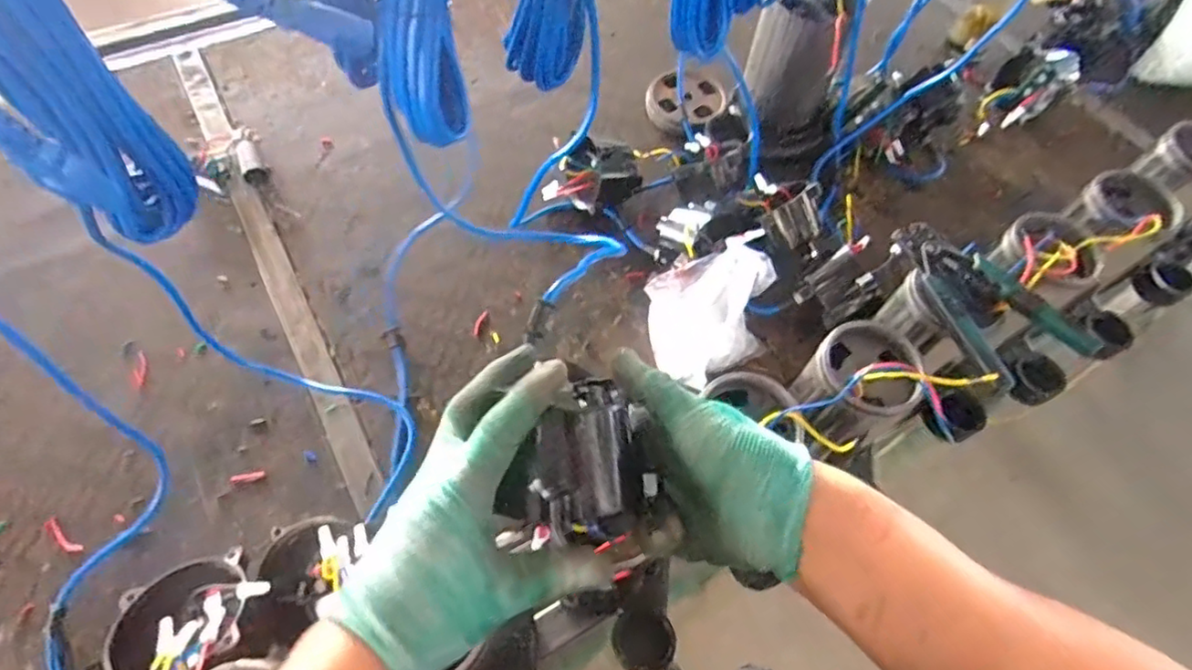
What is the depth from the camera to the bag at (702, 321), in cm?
68.9
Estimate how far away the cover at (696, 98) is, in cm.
91.3
